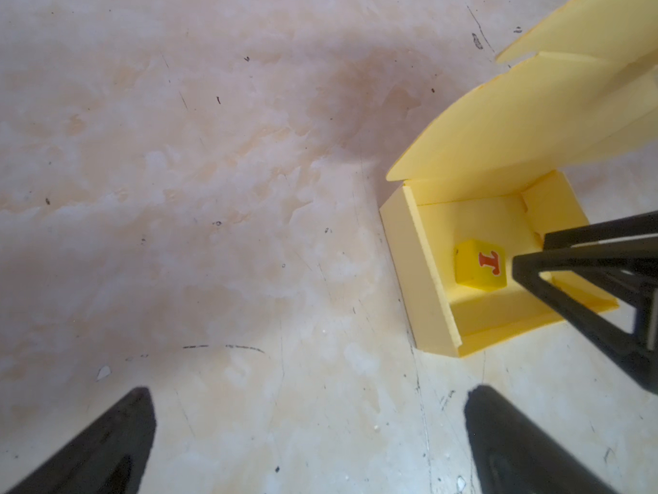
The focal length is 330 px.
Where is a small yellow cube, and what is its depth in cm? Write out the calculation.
Location: (481, 272)
Edges: (477, 240), (481, 289)
Apparent size = √((481 - 477)² + (289 - 240)²) = 49 px
Actual size ≈ 3.4 cm
Distance from the camera = focal length · actual size / apparent size = 330 · 3.4 / 49 = 22.9 cm
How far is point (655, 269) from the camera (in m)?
0.14
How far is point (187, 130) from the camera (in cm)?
23.9
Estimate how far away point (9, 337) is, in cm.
17.2
